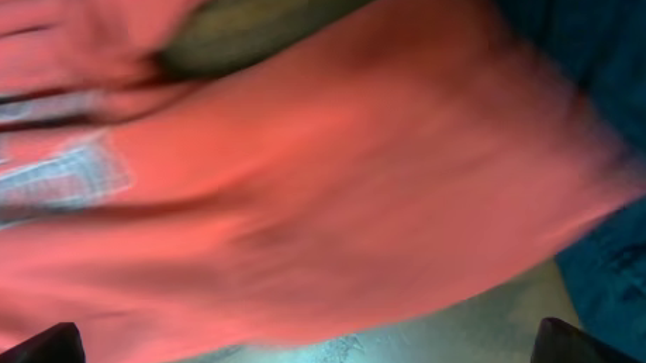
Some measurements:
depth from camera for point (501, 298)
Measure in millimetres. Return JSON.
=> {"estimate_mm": 254}
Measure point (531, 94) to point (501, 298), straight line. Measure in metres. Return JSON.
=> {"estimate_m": 0.111}
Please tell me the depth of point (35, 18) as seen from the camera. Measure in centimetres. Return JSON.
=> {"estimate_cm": 29.4}
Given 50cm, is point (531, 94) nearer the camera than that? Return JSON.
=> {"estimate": true}
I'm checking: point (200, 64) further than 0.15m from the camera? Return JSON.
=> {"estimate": true}
